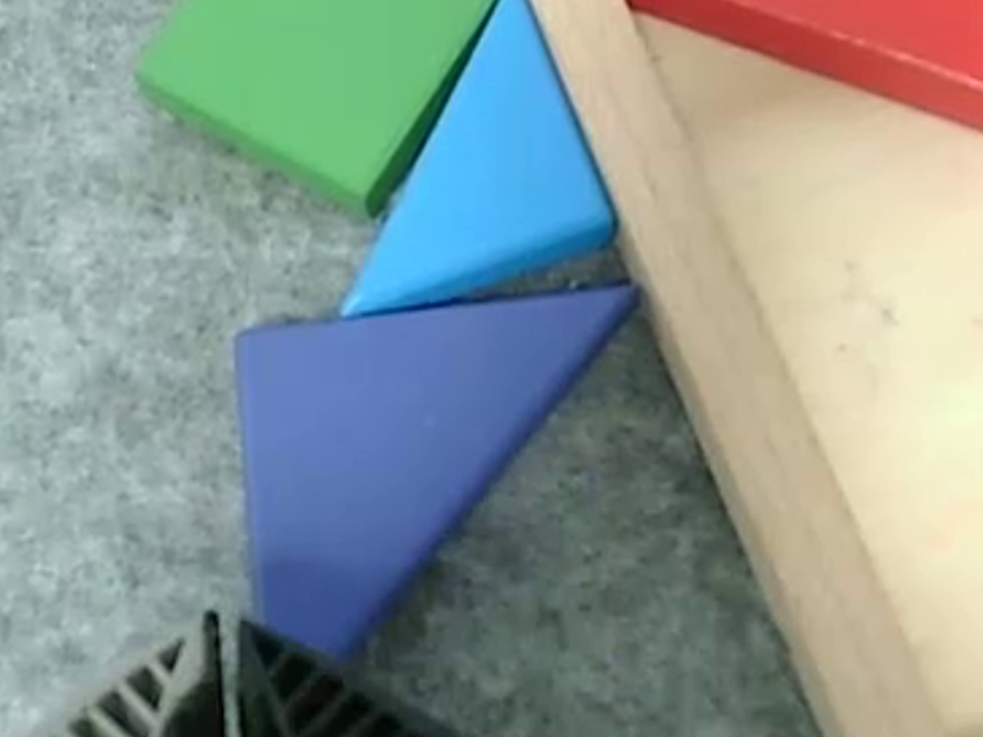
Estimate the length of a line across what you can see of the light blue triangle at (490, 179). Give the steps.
Real size ~ 2.5 cm
Opposite edges: (424, 145), (608, 240)
Size in the image = sqrt((608 - 424)**2 + (240 - 145)**2) = 207 px
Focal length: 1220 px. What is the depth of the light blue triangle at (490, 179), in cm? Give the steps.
Depth = focal length * real size / size in the image = 1220 * 2.5 / 207 = 14.7 cm
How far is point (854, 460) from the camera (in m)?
0.137
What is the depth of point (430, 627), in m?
0.141
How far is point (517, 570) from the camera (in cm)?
14.2
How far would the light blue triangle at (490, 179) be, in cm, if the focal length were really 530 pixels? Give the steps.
Depth = focal length * real size / size in the image = 530 * 2.5 / 207 = 6.4 cm
